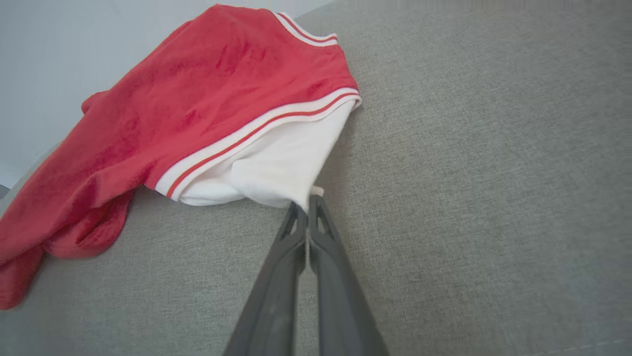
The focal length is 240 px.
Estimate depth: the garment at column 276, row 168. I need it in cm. 14.8 centimetres.
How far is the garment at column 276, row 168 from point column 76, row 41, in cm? 76.3 centimetres.
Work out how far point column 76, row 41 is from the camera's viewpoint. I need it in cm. 54.0 centimetres.
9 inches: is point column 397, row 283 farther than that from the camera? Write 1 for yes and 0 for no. 0
